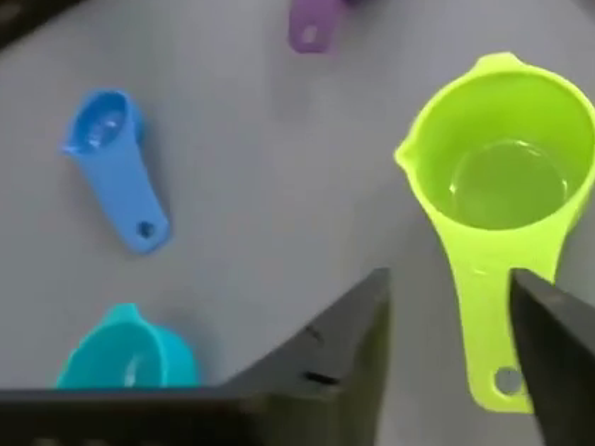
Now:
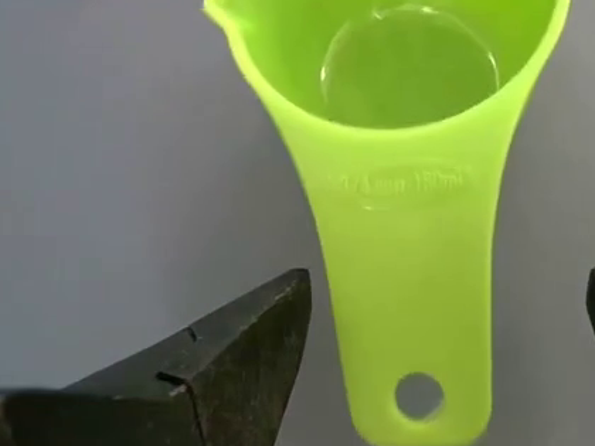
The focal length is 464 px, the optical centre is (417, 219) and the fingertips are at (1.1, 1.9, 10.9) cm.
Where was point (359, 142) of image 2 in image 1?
[479, 237]
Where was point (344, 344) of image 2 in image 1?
[469, 347]
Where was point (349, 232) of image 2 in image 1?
[471, 287]
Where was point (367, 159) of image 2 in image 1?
[483, 247]
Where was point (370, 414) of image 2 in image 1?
[481, 389]
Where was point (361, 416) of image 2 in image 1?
[477, 393]
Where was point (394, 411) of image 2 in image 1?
[494, 388]
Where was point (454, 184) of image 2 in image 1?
[530, 262]
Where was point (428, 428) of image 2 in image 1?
[512, 400]
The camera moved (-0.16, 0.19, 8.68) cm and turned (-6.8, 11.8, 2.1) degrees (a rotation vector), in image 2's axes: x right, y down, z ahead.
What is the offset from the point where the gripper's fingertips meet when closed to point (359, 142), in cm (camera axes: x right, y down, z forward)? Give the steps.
Match in image 1: (479, 237)
Lens distortion: small
Corrected for the turn = (479, 237) rotated by (6.8, -11.8, -2.1) degrees = (383, 181)
Shift in y = 181 - 142 = 39 px
Pixels from centre = 181 - 219 = -38 px
Depth = (focal length × move down - pixels from centre × move ahead) / shift = (464 × 0.19 - (-38) × 8.68) / 39 = (88.16 - (-329.84)) / 39 = 418 / 39 = 10.7 cm
Right of the camera = (x - centre x) × depth / focal length = (359 - 417) × 10.7 / 464 = -1.3 cm
Down from the camera = (y - centre y) × depth / focal length = (142 - 219) × 10.7 / 464 = -1.8 cm
From the fingertips = (right, down, depth) - fingertips = (-1.3, -1.8, 10.7) - (1.1, 1.9, 10.9) = (-2.4, -3.7, -0.2) cm
Would closing now pinch that exact spot? no
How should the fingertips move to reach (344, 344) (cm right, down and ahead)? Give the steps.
Match in image 1: (469, 347)
Lens distortion: small
Corrected for the turn = (469, 347) rotated by (6.8, -11.8, -2.1) degrees = (376, 289)
Shift in y = 289 - 344 = -55 px
Pixels from centre = 289 - 219 = 70 px
Depth = (focal length × move down - pixels from centre × move ahead) / shift = (464 × 0.19 - 70 × 8.68) / (-55) = (88.16 - 607.6) / (-55) = -519.44 / (-55) = 9.4 cm
Right of the camera = (x - centre x) × depth / focal length = (344 - 417) × 9.4 / 464 = -1.5 cm
Down from the camera = (y - centre y) × depth / focal length = (344 - 219) × 9.4 / 464 = 2.5 cm
From the fingertips = (right, down, depth) - fingertips = (-1.5, 2.5, 9.4) - (1.1, 1.9, 10.9) = (-2.6, 0.6, -1.5) cm
Would closing now pinch that exact spot? maybe
